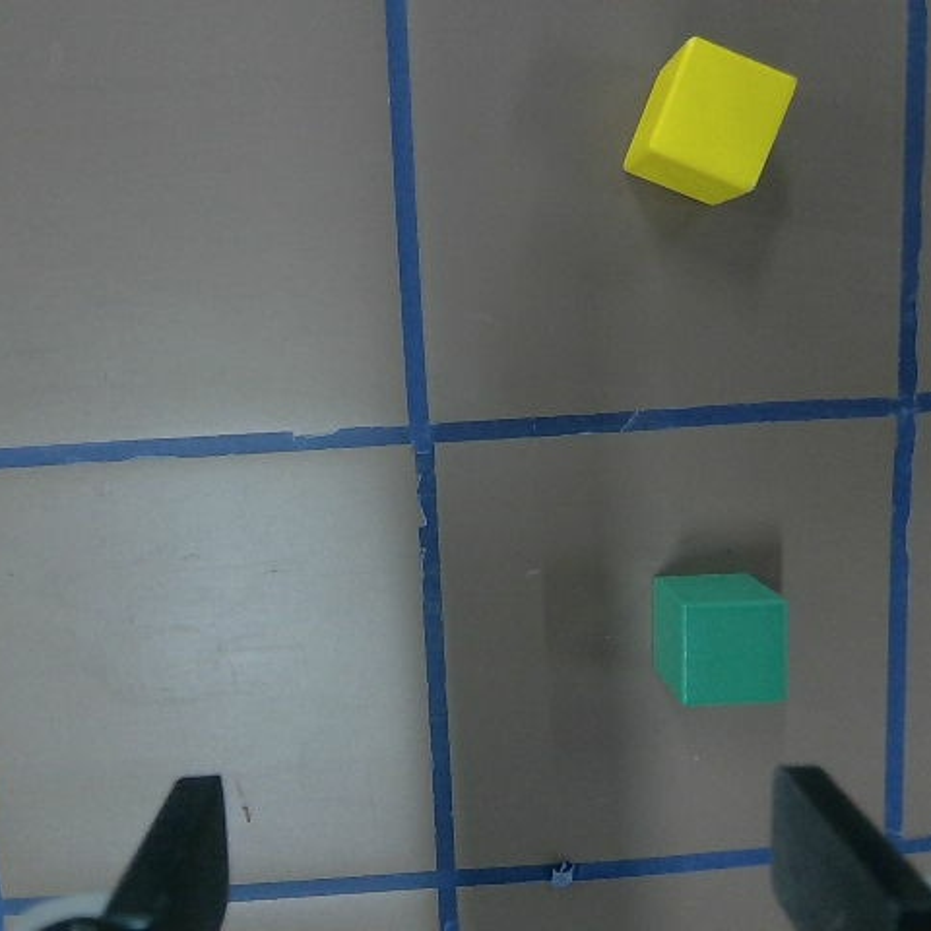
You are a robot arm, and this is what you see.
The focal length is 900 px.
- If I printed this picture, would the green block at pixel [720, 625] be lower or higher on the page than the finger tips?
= Higher.
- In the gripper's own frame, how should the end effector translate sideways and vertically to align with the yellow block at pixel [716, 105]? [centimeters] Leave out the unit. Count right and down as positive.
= [11.0, -18.4]
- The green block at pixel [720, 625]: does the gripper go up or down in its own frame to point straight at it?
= down
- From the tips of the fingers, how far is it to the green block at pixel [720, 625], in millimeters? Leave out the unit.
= 279
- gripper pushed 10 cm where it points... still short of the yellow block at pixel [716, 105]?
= Yes.
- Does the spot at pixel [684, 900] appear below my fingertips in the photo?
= Yes.
